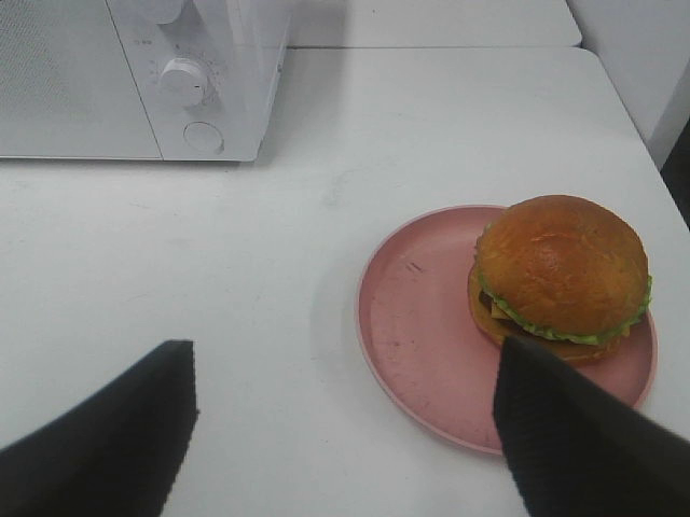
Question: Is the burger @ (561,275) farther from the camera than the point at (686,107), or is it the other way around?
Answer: the point at (686,107)

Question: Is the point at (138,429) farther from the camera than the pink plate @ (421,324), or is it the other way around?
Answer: the pink plate @ (421,324)

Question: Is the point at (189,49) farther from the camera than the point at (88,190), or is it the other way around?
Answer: the point at (88,190)

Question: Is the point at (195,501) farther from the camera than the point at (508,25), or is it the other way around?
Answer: the point at (508,25)

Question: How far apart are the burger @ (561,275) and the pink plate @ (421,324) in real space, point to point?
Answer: about 12.0cm

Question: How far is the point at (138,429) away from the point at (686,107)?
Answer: about 60.5cm

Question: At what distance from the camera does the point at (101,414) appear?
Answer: about 8.5cm

